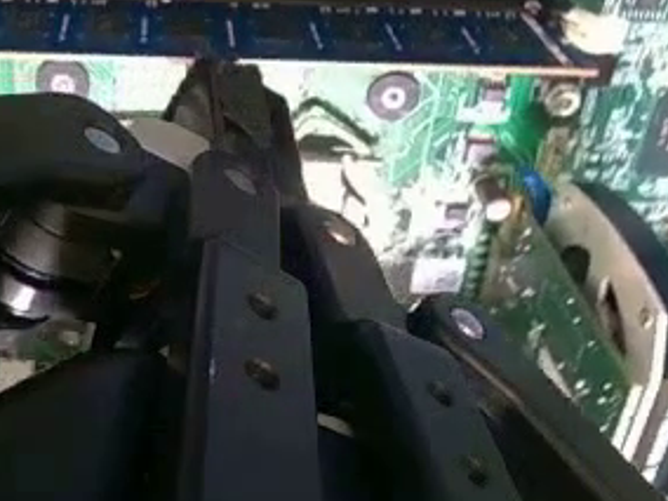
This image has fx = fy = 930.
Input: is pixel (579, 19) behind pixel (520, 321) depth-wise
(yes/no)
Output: No.
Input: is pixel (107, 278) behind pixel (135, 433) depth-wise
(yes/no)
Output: Yes.
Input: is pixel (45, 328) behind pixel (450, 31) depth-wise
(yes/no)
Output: No.
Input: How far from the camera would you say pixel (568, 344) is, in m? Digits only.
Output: 0.200
